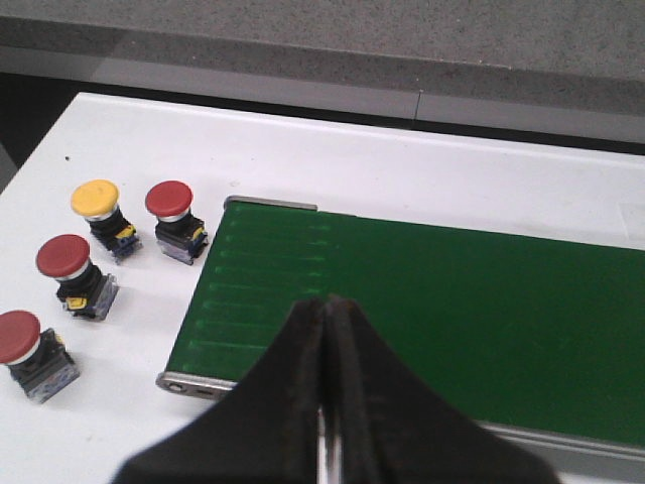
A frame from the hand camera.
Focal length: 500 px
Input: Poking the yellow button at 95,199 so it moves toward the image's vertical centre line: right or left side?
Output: left
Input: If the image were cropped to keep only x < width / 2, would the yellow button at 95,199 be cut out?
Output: no
